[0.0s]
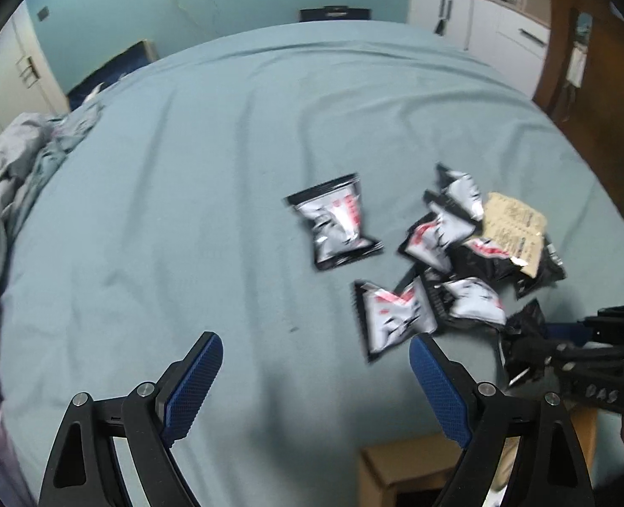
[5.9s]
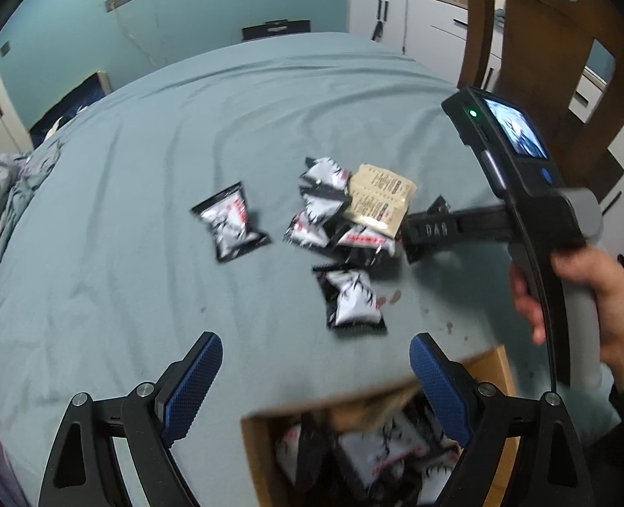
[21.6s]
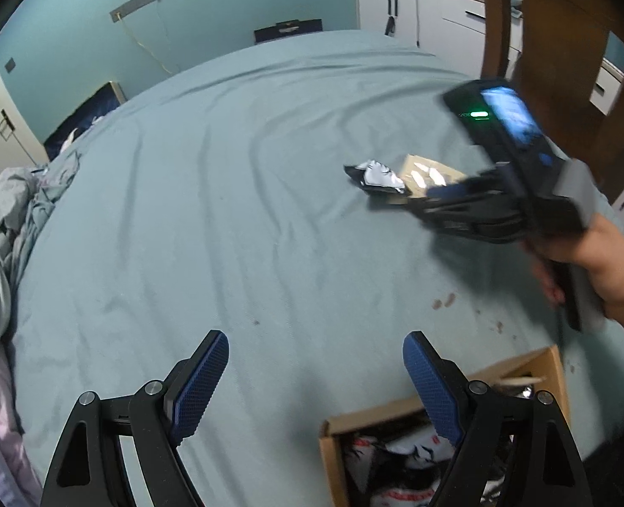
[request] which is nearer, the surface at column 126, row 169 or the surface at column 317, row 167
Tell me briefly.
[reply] The surface at column 317, row 167 is closer.
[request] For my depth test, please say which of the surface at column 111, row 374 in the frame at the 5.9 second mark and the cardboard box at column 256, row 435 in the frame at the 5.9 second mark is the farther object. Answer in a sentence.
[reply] My answer is the surface at column 111, row 374 in the frame at the 5.9 second mark.
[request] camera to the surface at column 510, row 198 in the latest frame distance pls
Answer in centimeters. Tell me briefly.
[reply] Depth: 12.3 cm.
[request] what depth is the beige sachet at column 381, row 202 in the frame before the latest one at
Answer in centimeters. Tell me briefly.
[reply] Approximately 26.7 cm.
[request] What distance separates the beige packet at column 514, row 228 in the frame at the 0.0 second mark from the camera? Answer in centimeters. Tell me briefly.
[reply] Its depth is about 19.2 cm.
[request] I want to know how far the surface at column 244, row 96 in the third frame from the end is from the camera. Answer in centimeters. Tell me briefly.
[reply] Around 33.9 cm.
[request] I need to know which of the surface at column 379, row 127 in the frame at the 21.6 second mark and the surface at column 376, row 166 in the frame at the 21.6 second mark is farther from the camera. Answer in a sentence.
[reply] The more distant is the surface at column 379, row 127 in the frame at the 21.6 second mark.
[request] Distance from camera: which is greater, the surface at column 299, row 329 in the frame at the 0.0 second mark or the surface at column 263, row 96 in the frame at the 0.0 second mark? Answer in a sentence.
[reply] I'd go with the surface at column 263, row 96 in the frame at the 0.0 second mark.
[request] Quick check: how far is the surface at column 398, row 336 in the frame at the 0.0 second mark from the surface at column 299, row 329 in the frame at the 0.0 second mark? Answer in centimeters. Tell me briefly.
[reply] Roughly 7.1 cm.
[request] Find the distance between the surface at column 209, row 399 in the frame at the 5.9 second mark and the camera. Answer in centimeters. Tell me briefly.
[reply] Close to 18.4 cm.
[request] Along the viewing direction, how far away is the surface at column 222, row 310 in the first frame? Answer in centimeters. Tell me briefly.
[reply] I'd say 19.2 cm.
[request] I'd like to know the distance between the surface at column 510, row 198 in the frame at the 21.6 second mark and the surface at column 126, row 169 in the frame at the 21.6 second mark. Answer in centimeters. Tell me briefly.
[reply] About 53.7 cm, straight-line.
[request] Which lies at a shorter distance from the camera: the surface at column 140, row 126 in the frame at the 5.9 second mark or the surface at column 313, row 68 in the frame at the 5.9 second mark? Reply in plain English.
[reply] The surface at column 140, row 126 in the frame at the 5.9 second mark, by the look of it.
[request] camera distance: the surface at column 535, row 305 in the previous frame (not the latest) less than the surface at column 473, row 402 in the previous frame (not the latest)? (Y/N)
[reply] N
